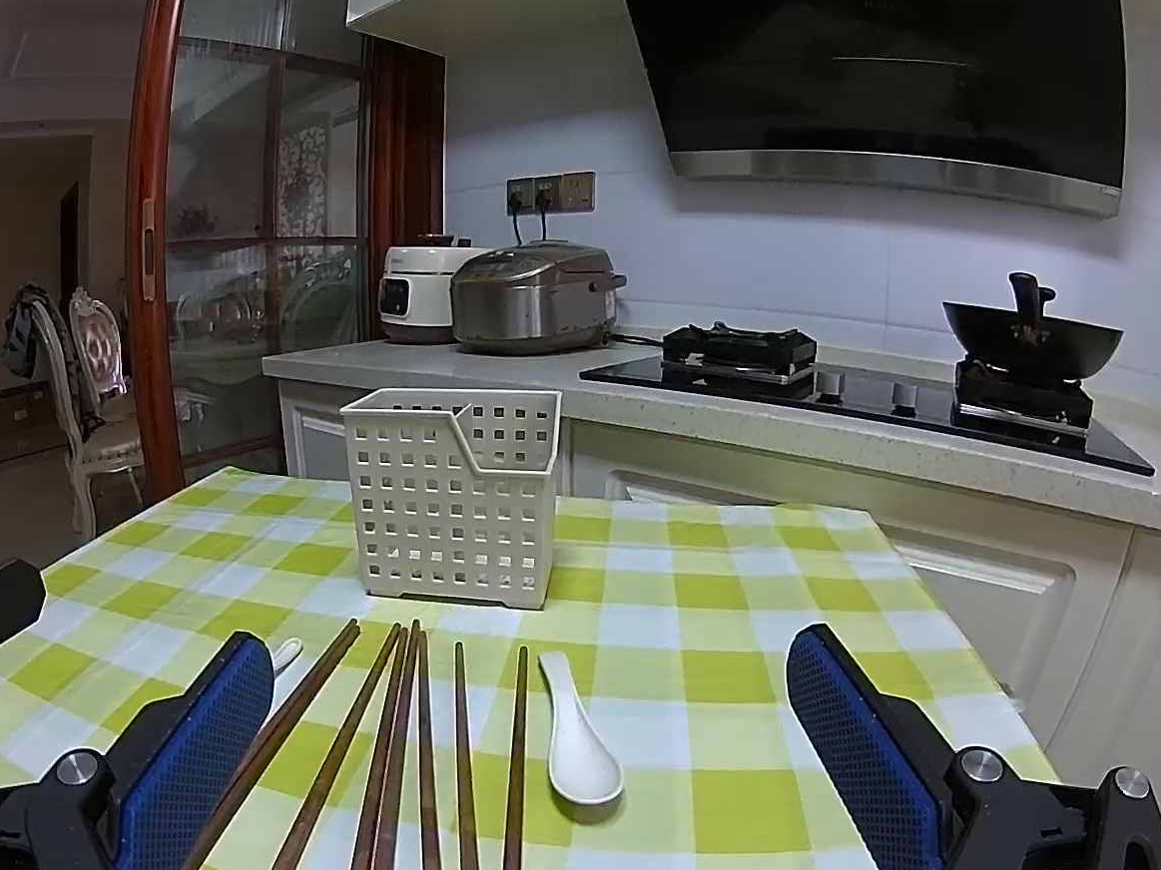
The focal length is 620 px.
Question: Give a pixel on the cream perforated utensil basket, and its distance along the optical axis in cm. Answer "n/a" if you can't see it.
Answer: (454, 504), 43.2cm

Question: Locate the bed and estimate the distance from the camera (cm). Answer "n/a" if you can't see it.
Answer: n/a

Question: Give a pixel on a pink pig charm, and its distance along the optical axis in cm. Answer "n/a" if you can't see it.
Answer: n/a

